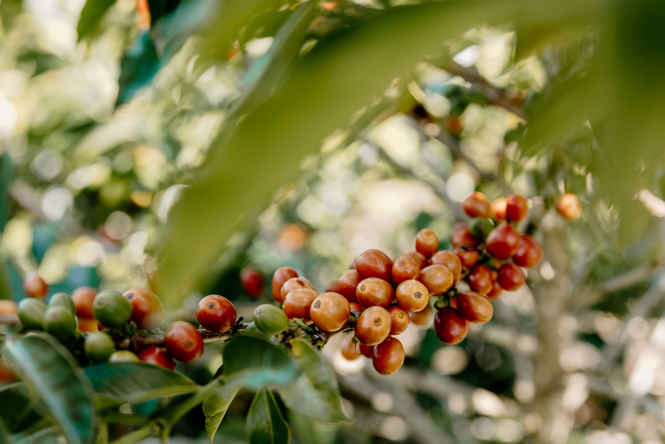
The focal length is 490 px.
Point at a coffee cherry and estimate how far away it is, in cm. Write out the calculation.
Position in the image: (215, 313)
Edge pixels: (198, 304), (235, 323)
Apparent size = sqrt((235 - 198)^2 + (323 - 304)^2) = 42 px
Physical size ≈ 1.6 cm
Distance = focal length * physical size / apparent size = 490 * 1.6 / 42 = 18.7 cm
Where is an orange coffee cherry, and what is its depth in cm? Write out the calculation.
Position in the image: (330, 311)
Edge pixels: (310, 318), (348, 304)
Apparent size = sqrt((348 - 310)^2 + (318 - 304)^2) = 40 px
Physical size ≈ 1.5 cm
Distance = focal length * physical size / apparent size = 490 * 1.5 / 40 = 18.4 cm
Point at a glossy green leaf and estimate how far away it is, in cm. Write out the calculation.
Position in the image: (313, 387)
Edge pixels: (296, 339), (326, 422)
Apparent size = sqrt((326 - 296)^2 + (422 - 339)^2) = 88 px
Physical size ≈ 3.0 cm
Distance = focal length * physical size / apparent size = 490 * 3.0 / 88 = 16.7 cm
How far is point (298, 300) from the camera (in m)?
0.197
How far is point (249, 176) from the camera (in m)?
0.089
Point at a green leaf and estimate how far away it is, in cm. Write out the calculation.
Position in the image: (136, 382)
Edge pixels: (90, 379), (199, 386)
Apparent size = sqrt((199 - 90)^2 + (386 - 379)^2) = 109 px
Physical size ≈ 3.5 cm
Distance = focal length * physical size / apparent size = 490 * 3.5 / 109 = 15.7 cm
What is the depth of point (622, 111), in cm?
10.1
